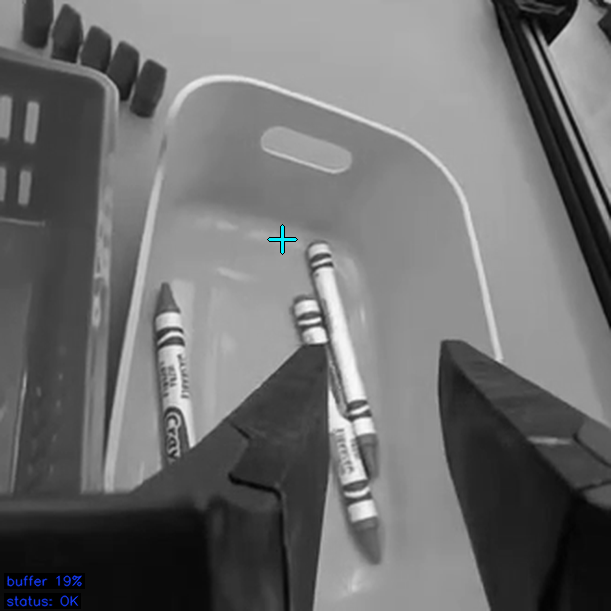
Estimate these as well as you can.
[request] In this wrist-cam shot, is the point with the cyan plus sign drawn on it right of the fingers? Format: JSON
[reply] {"value": false}
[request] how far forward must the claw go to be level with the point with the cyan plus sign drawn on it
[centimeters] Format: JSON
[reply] {"value_cm": 13.3}
